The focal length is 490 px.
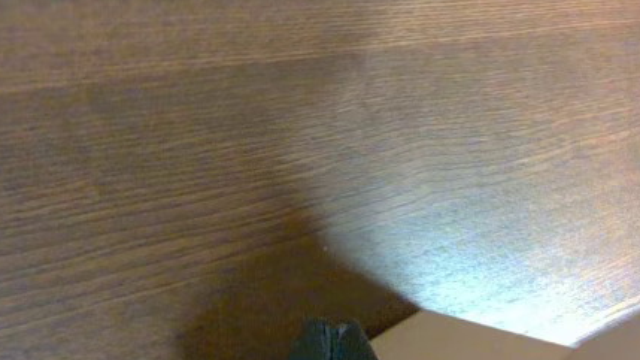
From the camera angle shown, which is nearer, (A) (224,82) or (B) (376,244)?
(A) (224,82)

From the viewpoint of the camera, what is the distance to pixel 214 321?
10.18 inches

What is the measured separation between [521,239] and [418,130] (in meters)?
0.13

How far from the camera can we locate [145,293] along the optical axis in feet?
0.80

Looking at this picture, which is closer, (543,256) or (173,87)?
(173,87)

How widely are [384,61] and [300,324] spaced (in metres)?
0.16

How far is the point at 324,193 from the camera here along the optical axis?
0.28 metres

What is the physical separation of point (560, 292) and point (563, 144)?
11.8 centimetres

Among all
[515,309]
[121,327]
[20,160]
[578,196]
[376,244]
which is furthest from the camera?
[578,196]

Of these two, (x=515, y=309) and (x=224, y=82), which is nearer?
(x=224, y=82)

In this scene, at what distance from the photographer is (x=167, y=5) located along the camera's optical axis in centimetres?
23.8

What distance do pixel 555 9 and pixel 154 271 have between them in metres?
0.34

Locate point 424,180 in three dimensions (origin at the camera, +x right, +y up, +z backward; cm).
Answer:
(6.9, 0.0, -31.5)

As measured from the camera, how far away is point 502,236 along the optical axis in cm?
34.9

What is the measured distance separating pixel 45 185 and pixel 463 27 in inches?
10.39

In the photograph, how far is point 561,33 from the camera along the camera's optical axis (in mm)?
366

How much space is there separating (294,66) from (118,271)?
139mm

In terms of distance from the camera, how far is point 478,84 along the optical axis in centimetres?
33.1

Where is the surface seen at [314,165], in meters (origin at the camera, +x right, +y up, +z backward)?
(-0.003, 0.009, -0.279)

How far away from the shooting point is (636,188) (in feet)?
1.38

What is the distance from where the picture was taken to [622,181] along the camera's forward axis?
0.41m

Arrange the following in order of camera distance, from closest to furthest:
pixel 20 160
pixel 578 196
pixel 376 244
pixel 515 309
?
1. pixel 20 160
2. pixel 376 244
3. pixel 515 309
4. pixel 578 196

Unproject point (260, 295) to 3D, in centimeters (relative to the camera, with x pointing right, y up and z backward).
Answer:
(-3.2, -6.3, -26.9)
